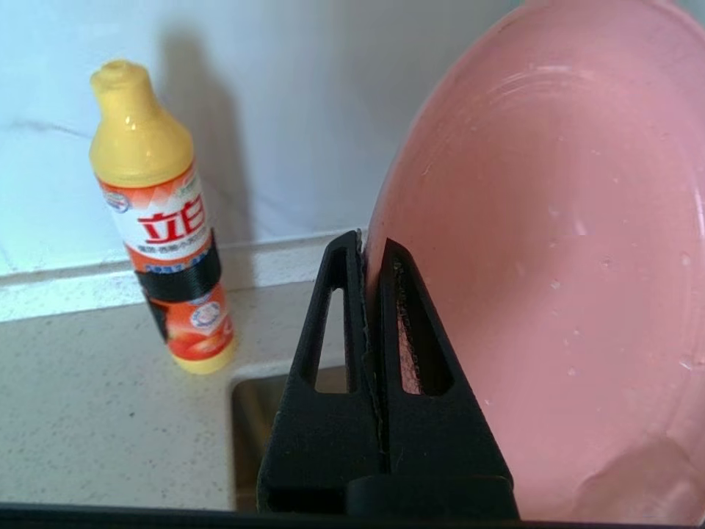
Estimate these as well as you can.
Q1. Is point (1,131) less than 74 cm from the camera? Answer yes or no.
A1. Yes.

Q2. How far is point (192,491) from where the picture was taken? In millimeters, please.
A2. 317 mm.

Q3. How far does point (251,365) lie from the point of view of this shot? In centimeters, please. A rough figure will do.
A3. 39 cm.

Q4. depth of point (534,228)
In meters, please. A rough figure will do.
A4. 0.17 m.

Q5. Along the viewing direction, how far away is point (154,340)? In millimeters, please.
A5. 400 mm.

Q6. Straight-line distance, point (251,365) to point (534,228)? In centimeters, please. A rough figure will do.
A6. 28 cm.

